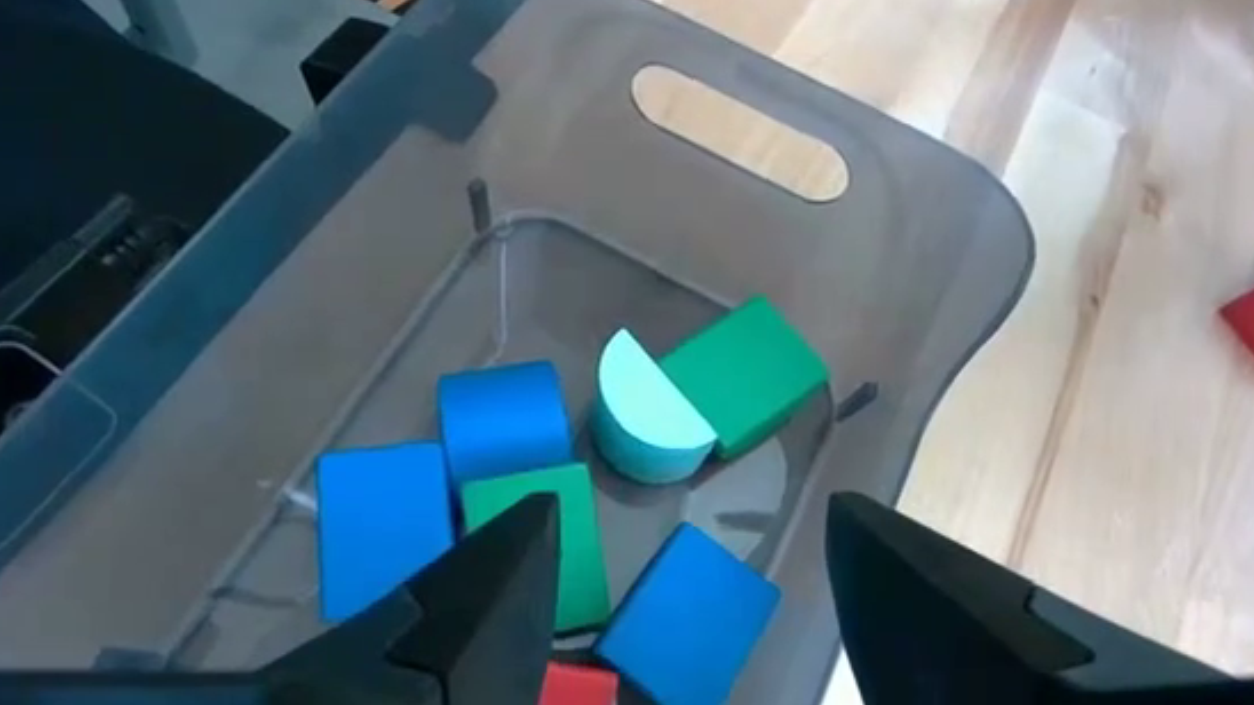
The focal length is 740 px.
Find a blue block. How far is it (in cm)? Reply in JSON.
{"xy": [689, 621], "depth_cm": 16.5}
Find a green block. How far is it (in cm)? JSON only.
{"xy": [744, 369], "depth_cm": 19.3}
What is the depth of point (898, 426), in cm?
22.0
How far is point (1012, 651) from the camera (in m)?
0.062
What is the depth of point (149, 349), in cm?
17.8
